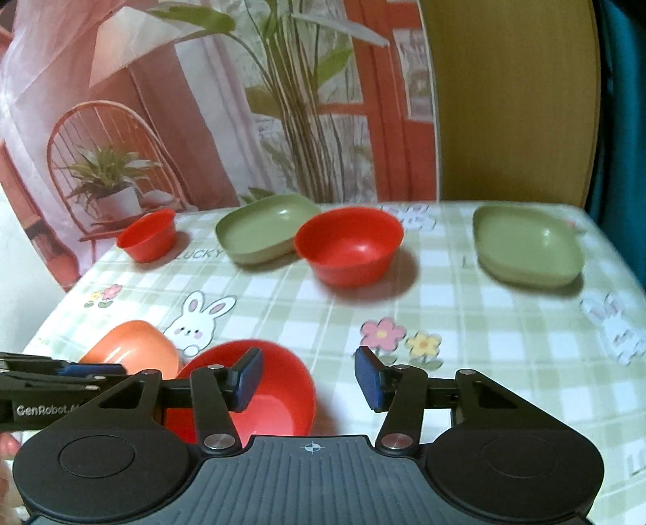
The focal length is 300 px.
Input: Find the depth of the spot at pixel (271,509).
Output: 3.9 cm or so.
Input: Which one is less deep in the scene, the orange plate located at (133,347) or the spot at pixel (111,130)?
Output: The nearer one is the orange plate located at (133,347).
Input: Is the spot at pixel (347,211) in excess of 50 cm from the lens?
Output: no
Input: Does the spot at pixel (472,45) appear closer to the camera than the spot at pixel (525,279) in this picture?
Output: no
Input: How far away does the spot at pixel (127,272) sit from the point where this was shot?
Output: Around 46.7 cm.
Input: What is the distance between the camera and the spot at pixel (364,127)?
Output: Its depth is about 43.1 cm.
Input: In three-dimensional space, how far apart are the spot at pixel (525,279) and the spot at pixel (472,45)?
Output: ~37.9 cm
